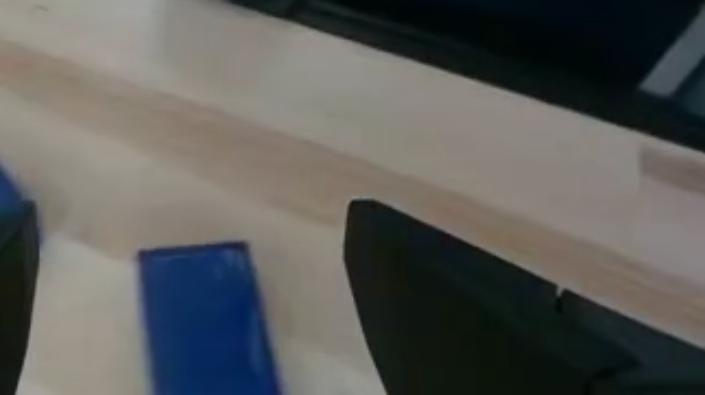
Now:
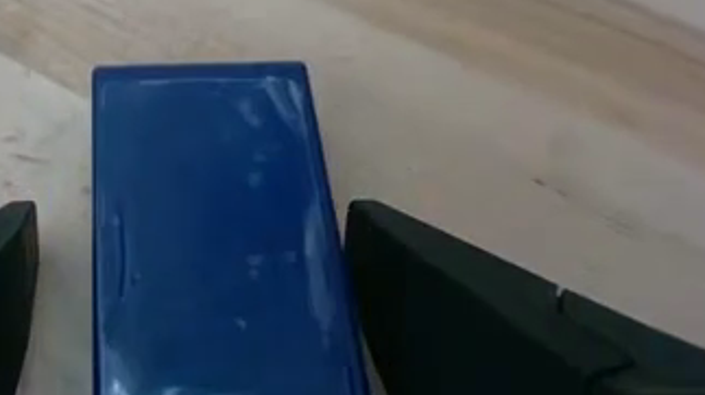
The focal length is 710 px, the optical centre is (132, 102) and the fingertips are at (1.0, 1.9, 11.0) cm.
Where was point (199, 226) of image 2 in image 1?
[196, 329]
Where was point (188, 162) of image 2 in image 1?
[189, 298]
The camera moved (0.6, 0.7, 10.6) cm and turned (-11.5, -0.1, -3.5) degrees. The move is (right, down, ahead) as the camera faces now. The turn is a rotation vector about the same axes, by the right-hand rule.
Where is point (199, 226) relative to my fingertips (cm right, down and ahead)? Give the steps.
Match in image 1: (196, 329)
Lens distortion: too large to triangulate
Depth ~ 9.6 cm
Right of the camera = (x - centre x) * depth / focal length = (199 - 132) * 9.6 / 710 = 0.9 cm
Down from the camera = (y - centre y) * depth / focal length = (226 - 102) * 9.6 / 710 = 1.7 cm
Offset = (right, down, depth) - fingertips = (0.9, 1.7, 9.6) - (1.0, 1.9, 11.0) = (-0.1, -0.2, -1.4) cm
Would the fingertips close on that exact spot? yes
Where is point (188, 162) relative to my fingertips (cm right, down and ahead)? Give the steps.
Match in image 1: (189, 298)
Lens distortion: small
With the camera's turn undone = (189, 298) rotated by (11.5, 0.1, 3.5) degrees = (181, 154)
Parallax in y = 154 - 162 = -8 px, too small to triangulate
Depth ~ 10.1 cm
Right of the camera = (x - centre x) * depth / focal length = (188 - 132) * 10.1 / 710 = 0.8 cm
Down from the camera = (y - centre y) * depth / focal length = (162 - 102) * 10.1 / 710 = 0.9 cm
Offset = (right, down, depth) - fingertips = (0.8, 0.9, 10.1) - (1.0, 1.9, 11.0) = (-0.2, -1.0, -0.9) cm
Would the fingertips close on that exact spot? maybe
